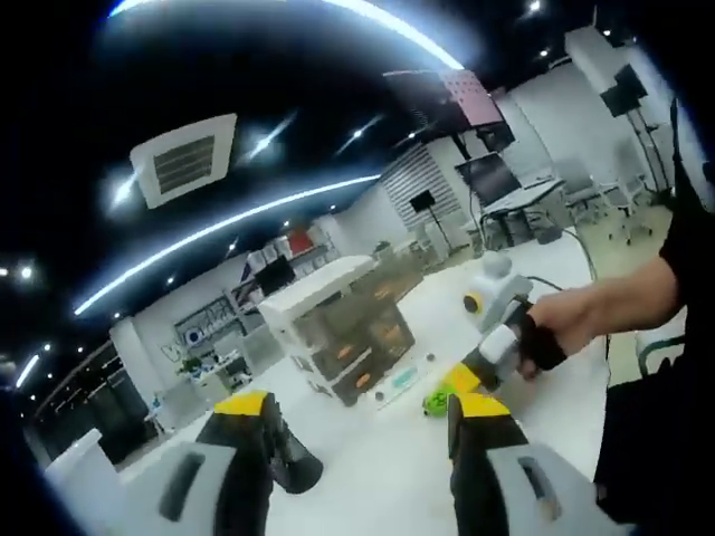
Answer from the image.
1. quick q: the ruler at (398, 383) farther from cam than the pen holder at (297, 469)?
yep
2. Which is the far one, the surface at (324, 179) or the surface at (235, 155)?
the surface at (324, 179)
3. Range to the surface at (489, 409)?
7.8cm
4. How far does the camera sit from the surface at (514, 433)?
5.8cm
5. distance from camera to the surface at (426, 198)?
476.3cm
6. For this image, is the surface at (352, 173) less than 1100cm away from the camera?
yep
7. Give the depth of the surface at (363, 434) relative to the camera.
31.9cm
